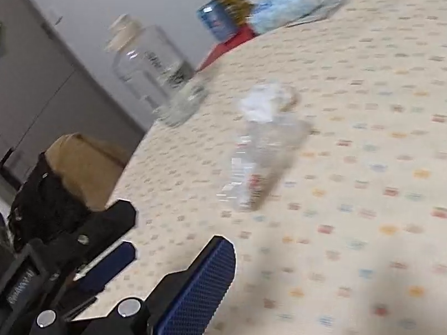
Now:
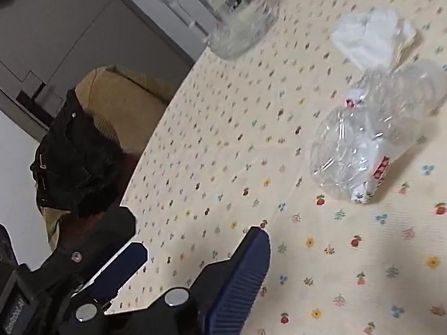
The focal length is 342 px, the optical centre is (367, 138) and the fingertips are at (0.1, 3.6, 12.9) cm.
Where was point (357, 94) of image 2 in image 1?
[245, 140]
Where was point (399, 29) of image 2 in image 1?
[280, 93]
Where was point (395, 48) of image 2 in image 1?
[275, 107]
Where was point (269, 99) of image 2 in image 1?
[200, 153]
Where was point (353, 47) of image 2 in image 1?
[252, 110]
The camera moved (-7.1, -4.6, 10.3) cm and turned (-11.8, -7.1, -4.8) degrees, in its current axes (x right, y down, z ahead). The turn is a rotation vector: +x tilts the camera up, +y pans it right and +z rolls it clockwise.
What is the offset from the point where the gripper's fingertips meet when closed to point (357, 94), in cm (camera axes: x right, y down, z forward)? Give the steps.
Same point in image 1: (245, 140)
Lens distortion: too large to triangulate
Estimated depth: about 23.2 cm
Right of the camera = (x - centre x) * depth / focal length = (357 - 367) * 23.2 / 342 = -0.7 cm
Down from the camera = (y - centre y) * depth / focal length = (94 - 138) * 23.2 / 342 = -3.0 cm
From the fingertips = (right, down, depth) - fingertips = (-0.7, -3.0, 23.2) - (0.1, 3.6, 12.9) = (-0.8, -6.6, 10.3) cm
Would closing now pinch that exact spot? no
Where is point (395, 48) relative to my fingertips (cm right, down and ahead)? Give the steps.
Same point in image 1: (275, 107)
Lens distortion: small
Corrected for the turn = (275, 107) rotated by (11.8, 7.1, 4.8) degrees = (322, 29)
Disparity in x = 322 - 395 = -73 px
Pixels from centre = 322 - 367 = -45 px
Depth = (focal length * move right - pixels from centre * move ahead) / disparity = (342 * (-7.1) - (-45) * 10.3) / (-73) = (-2428.2 - (-463.5)) / (-73) = -1964.7 / (-73) = 26.9 cm
Right of the camera: about 2.2 cm
Down from the camera: about -7.3 cm
From the fingertips = (right, down, depth) - fingertips = (2.2, -7.3, 26.9) - (0.1, 3.6, 12.9) = (2.1, -10.9, 14.0) cm
Would closing now pinch that exact spot? no
